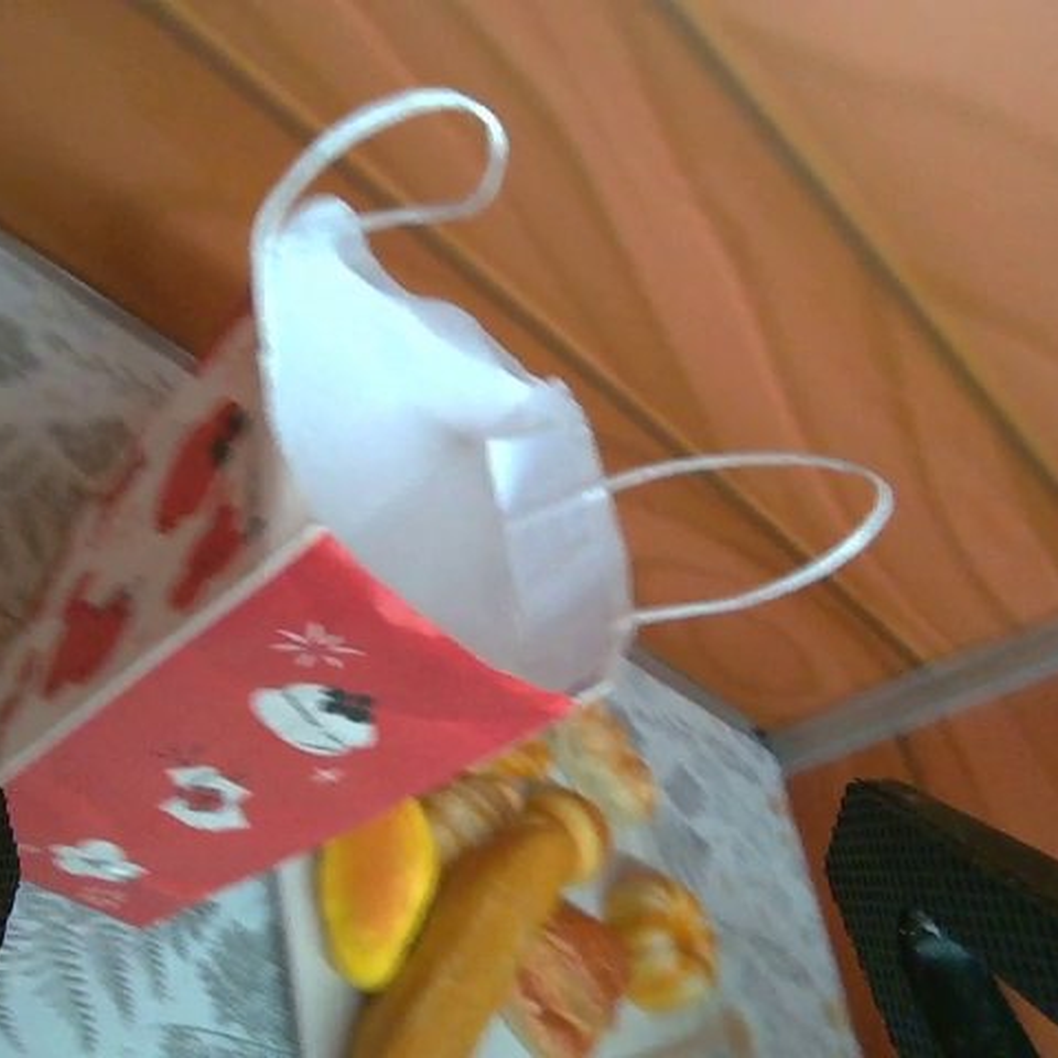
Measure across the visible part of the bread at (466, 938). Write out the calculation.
Actual size ~ 5.5 cm
Edges: (430, 914), (516, 971)
Apparent size = sqrt((516 - 430)**2 + (971 - 914)**2) = 103 px
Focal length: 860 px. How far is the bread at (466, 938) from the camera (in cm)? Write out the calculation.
Depth = focal length * actual size / apparent size = 860 * 5.5 / 103 = 45.9 cm
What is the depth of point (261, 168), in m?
0.573
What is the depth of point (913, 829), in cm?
8.0
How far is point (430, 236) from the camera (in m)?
0.609
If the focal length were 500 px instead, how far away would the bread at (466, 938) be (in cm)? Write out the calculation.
Depth = focal length * actual size / apparent size = 500 * 5.5 / 103 = 26.7 cm
